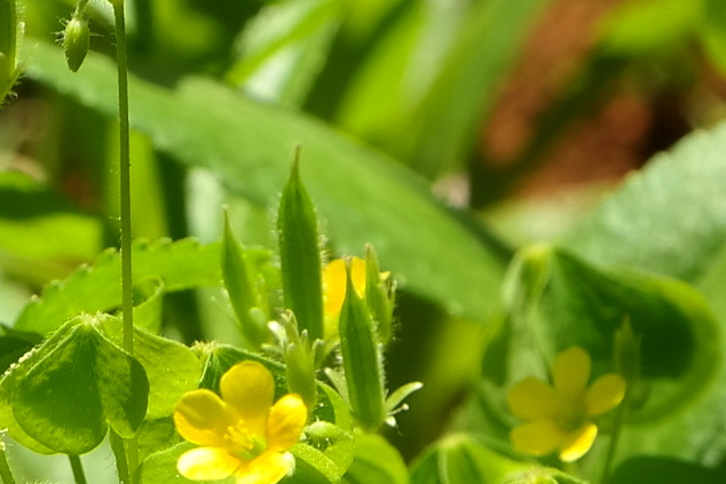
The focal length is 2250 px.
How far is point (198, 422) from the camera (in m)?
0.133
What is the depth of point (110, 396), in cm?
13.6
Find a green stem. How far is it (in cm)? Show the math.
Position in the image: (125, 171)
Endpoints: (121, 1), (128, 352)
Size in the image = √((128 - 121)² + (352 - 1)²) = 351 px
Actual size ≈ 2.1 cm
Distance from the camera = focal length × actual size / size in the image = 2250 × 2.1 / 351 = 13.5 cm
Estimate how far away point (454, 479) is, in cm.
16.1
